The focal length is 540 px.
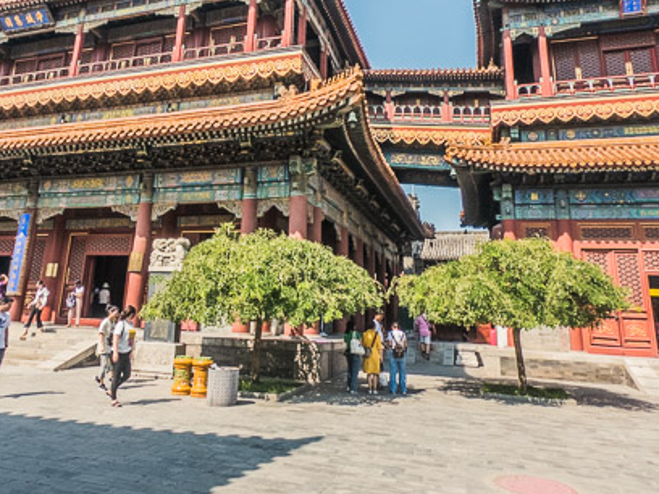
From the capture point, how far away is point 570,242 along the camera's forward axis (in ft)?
52.0

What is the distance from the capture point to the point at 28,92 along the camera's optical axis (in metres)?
18.2

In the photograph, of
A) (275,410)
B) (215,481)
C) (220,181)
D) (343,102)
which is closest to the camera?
(215,481)

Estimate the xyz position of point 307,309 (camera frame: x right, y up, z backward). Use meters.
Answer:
(-0.42, -0.97, -9.62)

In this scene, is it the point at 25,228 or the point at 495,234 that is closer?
the point at 25,228

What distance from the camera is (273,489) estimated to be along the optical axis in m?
5.16

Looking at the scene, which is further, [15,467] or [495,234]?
[495,234]

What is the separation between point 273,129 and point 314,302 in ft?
15.2

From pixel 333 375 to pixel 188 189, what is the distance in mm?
6000

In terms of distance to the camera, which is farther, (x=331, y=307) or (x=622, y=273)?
(x=622, y=273)

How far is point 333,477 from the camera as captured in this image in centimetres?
568

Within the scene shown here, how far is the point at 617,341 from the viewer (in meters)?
15.7

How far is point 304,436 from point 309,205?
703 centimetres

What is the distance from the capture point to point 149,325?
504 inches

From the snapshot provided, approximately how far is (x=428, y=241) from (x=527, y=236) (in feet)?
77.9

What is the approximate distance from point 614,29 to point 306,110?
13.6 meters

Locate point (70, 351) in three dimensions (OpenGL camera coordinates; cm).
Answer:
(-617, -233, -1291)

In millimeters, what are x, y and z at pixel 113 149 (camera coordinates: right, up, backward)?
(-5857, 2701, -13894)

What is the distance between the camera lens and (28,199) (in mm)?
15807

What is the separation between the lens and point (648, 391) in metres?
13.3

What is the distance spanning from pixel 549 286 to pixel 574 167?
18.1 feet

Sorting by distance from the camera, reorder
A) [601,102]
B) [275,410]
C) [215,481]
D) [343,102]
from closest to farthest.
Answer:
[215,481] → [275,410] → [343,102] → [601,102]

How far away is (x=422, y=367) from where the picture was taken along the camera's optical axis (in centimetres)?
1686
